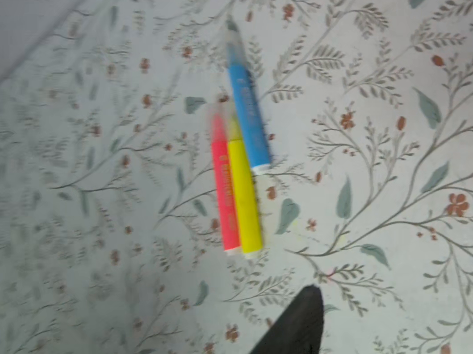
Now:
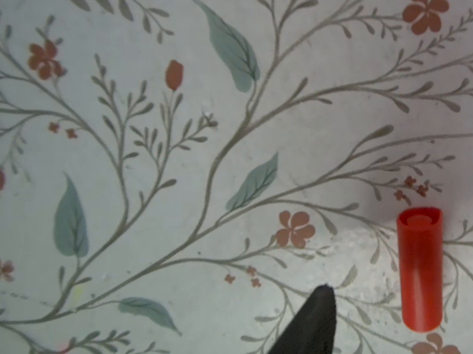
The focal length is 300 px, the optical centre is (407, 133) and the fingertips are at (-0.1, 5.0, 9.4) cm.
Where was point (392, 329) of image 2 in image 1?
out of view
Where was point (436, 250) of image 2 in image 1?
out of view
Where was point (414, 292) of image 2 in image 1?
out of view
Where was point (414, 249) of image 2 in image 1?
out of view
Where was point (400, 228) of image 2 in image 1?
out of view
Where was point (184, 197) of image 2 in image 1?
[400, 186]
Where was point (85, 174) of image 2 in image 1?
[355, 174]
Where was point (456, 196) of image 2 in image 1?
out of view
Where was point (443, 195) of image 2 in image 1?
out of view
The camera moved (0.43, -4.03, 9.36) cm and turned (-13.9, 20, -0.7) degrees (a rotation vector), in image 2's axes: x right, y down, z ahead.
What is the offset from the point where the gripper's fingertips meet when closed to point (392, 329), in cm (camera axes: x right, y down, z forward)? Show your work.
Match in image 1: out of view, so can't triangulate
Estimated depth ≈ 12.4 cm
Right of the camera ≈ -0.6 cm
Down from the camera ≈ 7.6 cm
Offset = (right, down, depth) − fingertips = (-0.6, 7.6, 12.4) − (-0.1, 5.0, 9.4) = (-0.5, 2.6, 3.0) cm
Between the fingers? no
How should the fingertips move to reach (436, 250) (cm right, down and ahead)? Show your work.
Match in image 1: out of view, so can't triangulate
Estimated depth ≈ 10.4 cm
Right of the camera ≈ 1.0 cm
Down from the camera ≈ 3.8 cm
Offset = (right, down, depth) − fingertips = (1.0, 3.8, 10.4) − (-0.1, 5.0, 9.4) = (1.1, -1.2, 1.0) cm
Between the fingers? maybe
